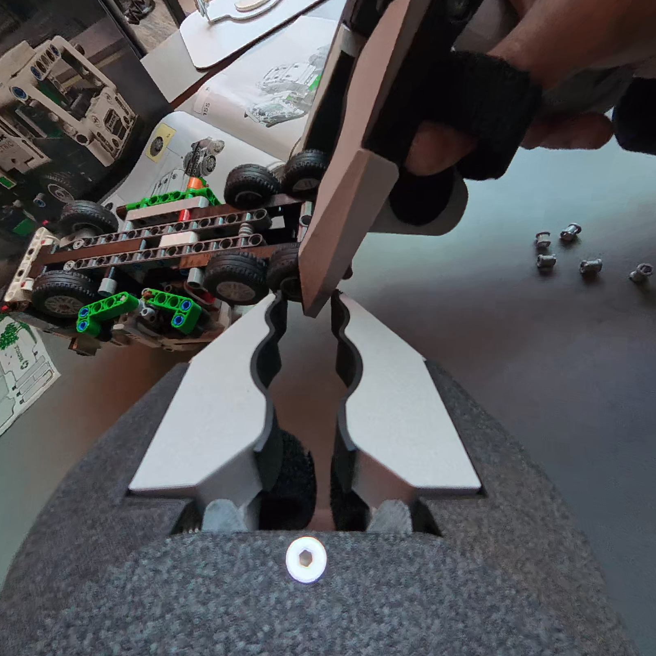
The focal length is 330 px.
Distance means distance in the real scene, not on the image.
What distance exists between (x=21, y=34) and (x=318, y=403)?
37.8 centimetres

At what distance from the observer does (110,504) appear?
0.190 ft

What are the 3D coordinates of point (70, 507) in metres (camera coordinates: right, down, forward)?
(-0.047, 0.033, 0.057)

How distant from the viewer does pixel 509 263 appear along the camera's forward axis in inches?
8.36

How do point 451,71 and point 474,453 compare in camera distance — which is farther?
point 451,71

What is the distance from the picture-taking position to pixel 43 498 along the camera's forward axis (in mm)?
229

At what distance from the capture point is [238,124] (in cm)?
32.4

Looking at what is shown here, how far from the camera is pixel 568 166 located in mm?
228

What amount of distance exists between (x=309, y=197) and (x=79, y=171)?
322 millimetres

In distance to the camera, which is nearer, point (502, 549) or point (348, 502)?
point (502, 549)

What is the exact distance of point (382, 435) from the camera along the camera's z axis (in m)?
0.074

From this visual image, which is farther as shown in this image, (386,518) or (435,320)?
(435,320)

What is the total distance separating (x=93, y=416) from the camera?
0.808ft

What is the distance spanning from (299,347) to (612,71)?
0.189 meters

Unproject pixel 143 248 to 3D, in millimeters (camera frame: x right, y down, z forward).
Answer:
(-103, -44, 178)

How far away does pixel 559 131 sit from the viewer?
0.133m

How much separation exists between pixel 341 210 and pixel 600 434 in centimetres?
16.6

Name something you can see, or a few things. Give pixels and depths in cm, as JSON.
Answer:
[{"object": "upturned truck", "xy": [157, 261], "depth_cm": 17.0}]
